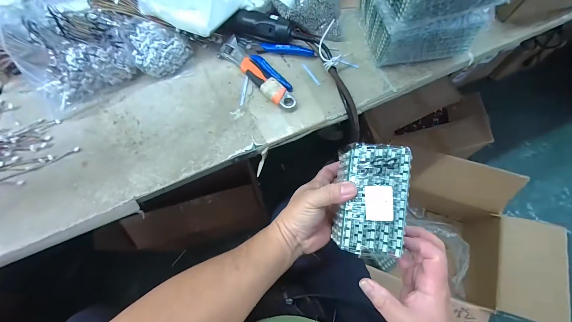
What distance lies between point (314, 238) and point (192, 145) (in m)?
0.221

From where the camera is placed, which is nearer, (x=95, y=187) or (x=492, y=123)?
(x=95, y=187)

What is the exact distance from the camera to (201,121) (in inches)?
15.43

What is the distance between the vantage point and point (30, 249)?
0.341m

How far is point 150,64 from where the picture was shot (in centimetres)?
39.6

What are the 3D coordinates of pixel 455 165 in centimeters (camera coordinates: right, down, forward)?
(61.5, 1.6, 92.4)

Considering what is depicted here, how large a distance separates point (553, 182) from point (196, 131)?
1.467 metres

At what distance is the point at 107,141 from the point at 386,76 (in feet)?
1.468

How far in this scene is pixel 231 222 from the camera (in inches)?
35.59

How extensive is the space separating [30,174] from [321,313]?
0.449m

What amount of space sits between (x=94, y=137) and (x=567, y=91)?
1.816 meters

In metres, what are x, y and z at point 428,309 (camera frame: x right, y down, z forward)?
(0.157, 0.164, 0.281)

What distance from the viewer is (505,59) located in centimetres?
116.6

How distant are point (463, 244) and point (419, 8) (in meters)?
0.910

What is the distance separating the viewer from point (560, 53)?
1144mm

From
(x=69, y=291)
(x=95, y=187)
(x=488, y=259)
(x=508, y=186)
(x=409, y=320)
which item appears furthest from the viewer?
(x=488, y=259)

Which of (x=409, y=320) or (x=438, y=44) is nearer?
(x=409, y=320)

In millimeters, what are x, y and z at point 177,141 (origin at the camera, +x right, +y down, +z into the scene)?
(-162, -29, 380)

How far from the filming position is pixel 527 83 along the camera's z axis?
123.7 centimetres

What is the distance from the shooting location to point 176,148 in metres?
0.375

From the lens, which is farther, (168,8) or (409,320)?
(168,8)

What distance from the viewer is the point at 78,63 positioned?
1.170 feet

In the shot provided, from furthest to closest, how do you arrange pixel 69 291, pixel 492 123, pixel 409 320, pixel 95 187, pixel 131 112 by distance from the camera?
pixel 492 123, pixel 69 291, pixel 131 112, pixel 95 187, pixel 409 320
